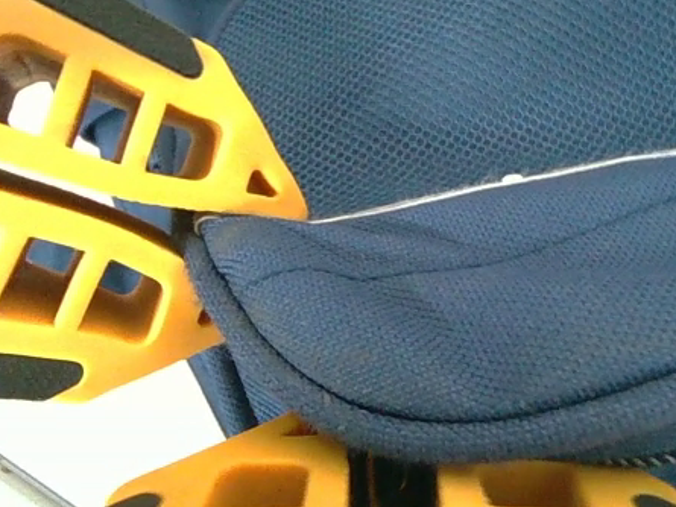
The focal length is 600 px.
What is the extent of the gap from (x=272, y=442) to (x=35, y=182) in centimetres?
4.6

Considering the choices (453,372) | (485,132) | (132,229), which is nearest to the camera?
(453,372)

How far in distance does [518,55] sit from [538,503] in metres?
0.080

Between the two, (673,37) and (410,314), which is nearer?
(410,314)

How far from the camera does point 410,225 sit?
89 mm

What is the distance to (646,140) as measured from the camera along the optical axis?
0.337ft

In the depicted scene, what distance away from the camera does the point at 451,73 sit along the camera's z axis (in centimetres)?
11.4

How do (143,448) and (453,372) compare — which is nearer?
(453,372)

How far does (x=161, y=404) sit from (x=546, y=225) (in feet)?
0.702

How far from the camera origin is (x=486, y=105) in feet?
0.366

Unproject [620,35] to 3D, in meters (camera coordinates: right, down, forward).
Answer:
(0.054, -0.042, 0.107)

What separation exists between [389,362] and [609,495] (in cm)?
2.7

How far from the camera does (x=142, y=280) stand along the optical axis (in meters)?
0.096

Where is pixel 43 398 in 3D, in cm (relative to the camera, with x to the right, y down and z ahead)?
(-3.9, 1.9, 8.5)

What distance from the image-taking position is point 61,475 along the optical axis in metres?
0.271

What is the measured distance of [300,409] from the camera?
7.4 centimetres

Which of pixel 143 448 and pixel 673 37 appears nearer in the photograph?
pixel 673 37

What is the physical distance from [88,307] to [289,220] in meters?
0.031

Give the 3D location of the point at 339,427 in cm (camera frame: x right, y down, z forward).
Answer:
(0.0, 2.0, 7.0)

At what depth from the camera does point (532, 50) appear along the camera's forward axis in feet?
0.365

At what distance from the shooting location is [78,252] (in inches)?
3.43

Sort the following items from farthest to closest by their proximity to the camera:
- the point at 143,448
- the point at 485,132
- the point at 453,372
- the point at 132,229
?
the point at 143,448, the point at 485,132, the point at 132,229, the point at 453,372
